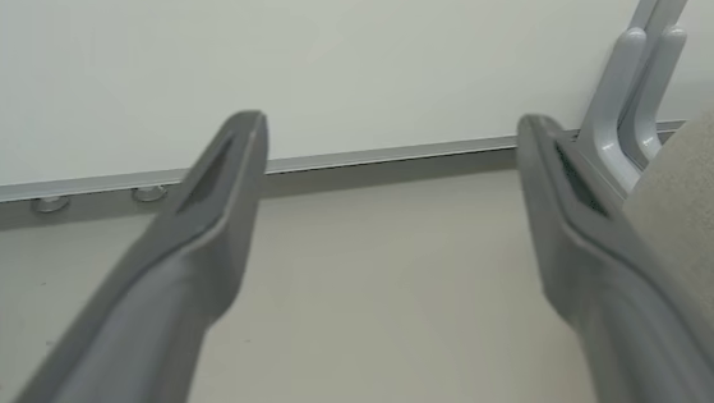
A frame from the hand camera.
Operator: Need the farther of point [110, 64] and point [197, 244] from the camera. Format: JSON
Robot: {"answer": "point [110, 64]"}
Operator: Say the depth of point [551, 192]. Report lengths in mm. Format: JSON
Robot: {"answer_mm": 89}
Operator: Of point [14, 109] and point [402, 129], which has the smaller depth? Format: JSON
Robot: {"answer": "point [14, 109]"}
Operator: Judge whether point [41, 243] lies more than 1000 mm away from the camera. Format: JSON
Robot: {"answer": false}
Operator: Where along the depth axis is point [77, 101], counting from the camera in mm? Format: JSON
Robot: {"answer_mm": 555}
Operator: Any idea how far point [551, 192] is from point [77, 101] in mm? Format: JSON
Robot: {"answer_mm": 550}
